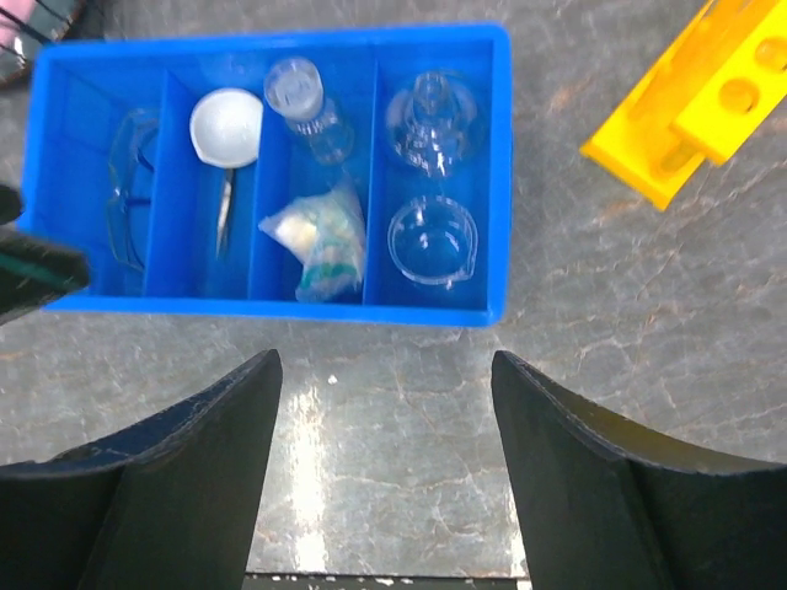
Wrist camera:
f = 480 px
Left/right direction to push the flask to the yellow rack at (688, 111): right.
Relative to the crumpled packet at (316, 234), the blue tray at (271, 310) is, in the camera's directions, 2.3 cm left, 5.4 cm down and 4.1 cm back.
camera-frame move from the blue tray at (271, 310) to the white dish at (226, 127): 5.8 cm left, 14.8 cm up and 8.4 cm forward
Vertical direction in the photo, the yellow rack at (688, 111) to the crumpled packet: down.
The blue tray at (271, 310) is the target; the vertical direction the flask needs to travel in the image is down.
